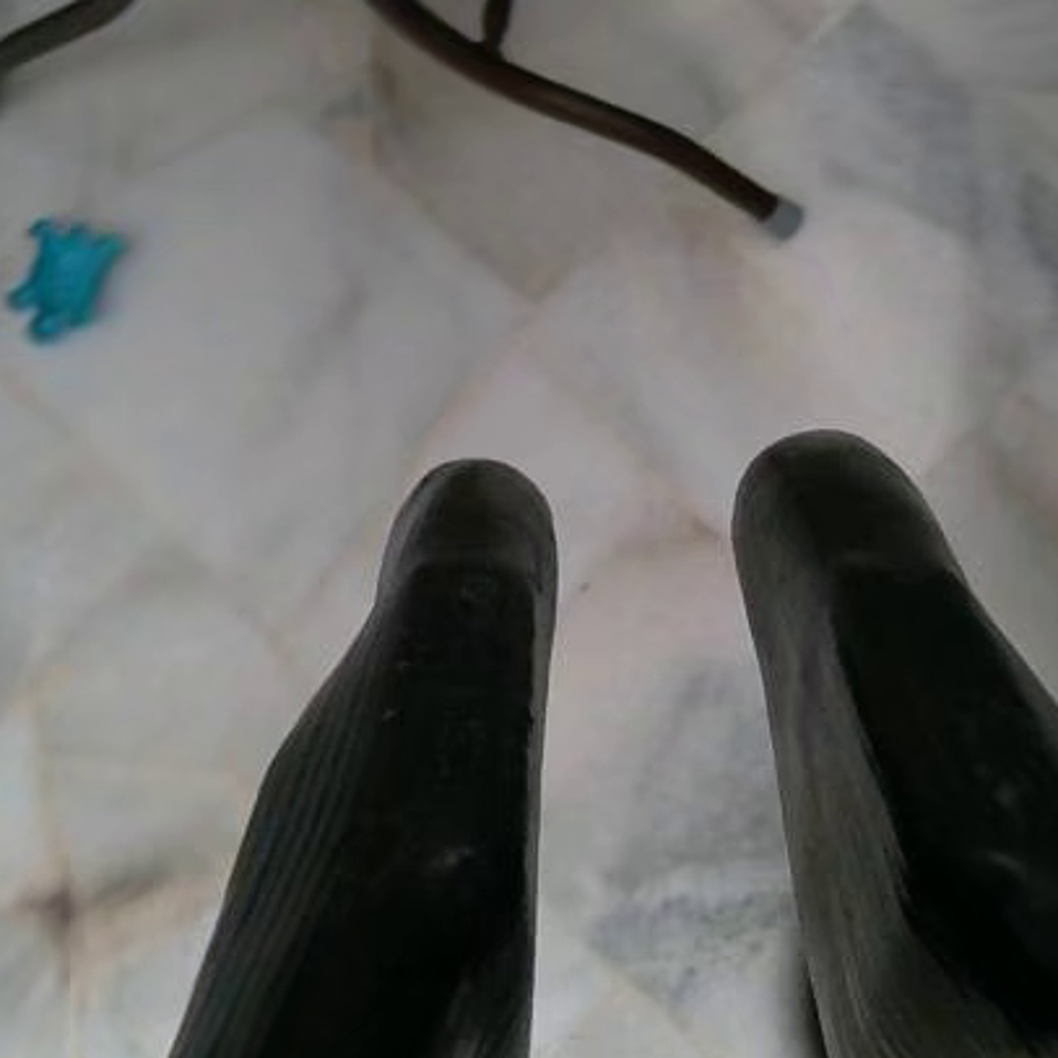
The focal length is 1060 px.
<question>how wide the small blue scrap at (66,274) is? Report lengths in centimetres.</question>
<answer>5.8 cm.</answer>
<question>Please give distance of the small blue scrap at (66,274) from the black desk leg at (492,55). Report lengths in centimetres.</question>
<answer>37.3 cm.</answer>
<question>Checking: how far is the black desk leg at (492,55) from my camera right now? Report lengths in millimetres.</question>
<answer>623 mm.</answer>
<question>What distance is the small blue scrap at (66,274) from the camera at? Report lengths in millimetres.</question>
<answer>772 mm.</answer>
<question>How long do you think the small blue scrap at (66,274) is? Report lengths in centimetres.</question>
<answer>9.8 cm.</answer>
